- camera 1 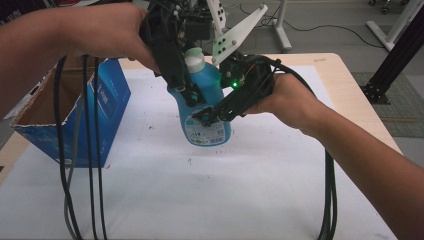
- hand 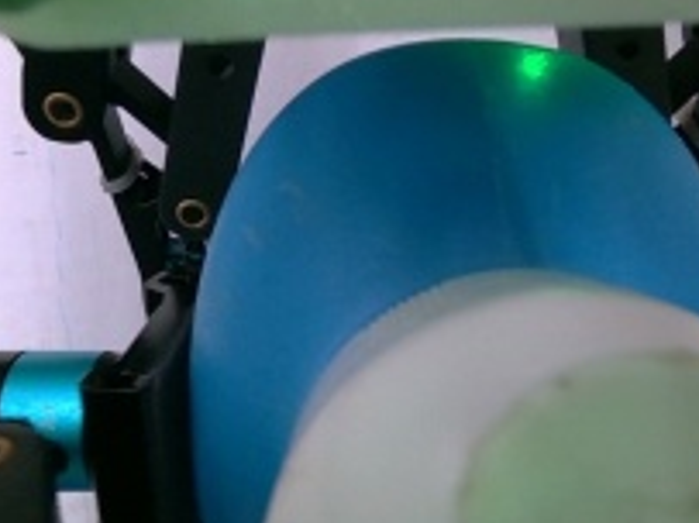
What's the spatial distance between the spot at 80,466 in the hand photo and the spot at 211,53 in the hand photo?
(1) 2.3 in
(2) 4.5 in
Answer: 1
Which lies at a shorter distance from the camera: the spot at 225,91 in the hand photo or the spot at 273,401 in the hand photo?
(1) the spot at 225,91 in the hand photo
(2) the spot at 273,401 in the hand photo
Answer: 2
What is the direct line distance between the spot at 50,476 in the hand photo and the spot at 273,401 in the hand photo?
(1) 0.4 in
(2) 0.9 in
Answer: 2
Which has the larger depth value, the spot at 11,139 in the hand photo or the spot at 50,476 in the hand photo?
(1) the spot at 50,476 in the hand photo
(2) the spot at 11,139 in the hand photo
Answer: 2
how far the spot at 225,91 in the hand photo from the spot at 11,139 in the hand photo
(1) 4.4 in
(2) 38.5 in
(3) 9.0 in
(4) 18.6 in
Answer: 3
